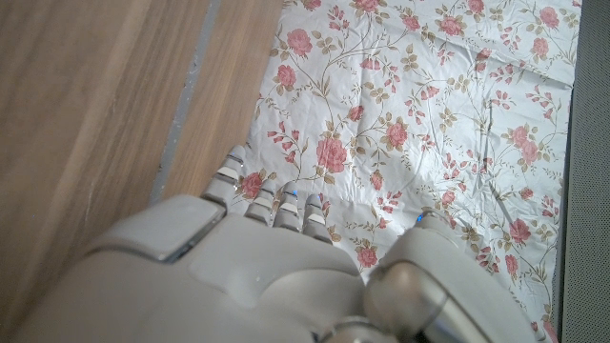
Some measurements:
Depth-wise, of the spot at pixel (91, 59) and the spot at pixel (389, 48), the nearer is the spot at pixel (91, 59).
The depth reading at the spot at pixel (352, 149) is fifty-four centimetres.
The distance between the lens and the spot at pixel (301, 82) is fifty-three centimetres.
